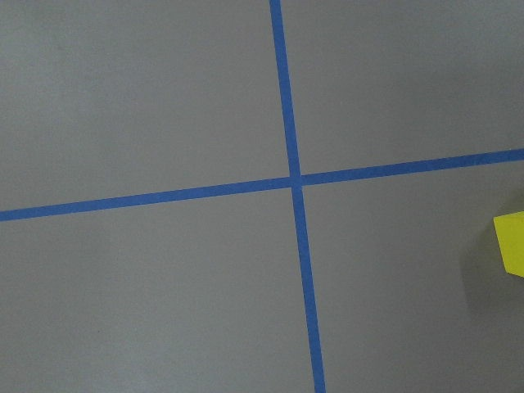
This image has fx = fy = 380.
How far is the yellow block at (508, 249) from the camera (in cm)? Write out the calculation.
Physical size ~ 5.3 cm
Edge pixels: (508, 214), (508, 273)
Apparent size = 273 - 214 = 59 px
Depth = focal length * physical size / apparent size = 380 * 5.3 / 59 = 34.1 cm
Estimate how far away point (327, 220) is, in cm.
35.1
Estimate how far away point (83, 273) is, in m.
0.374
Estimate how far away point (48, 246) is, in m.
0.377
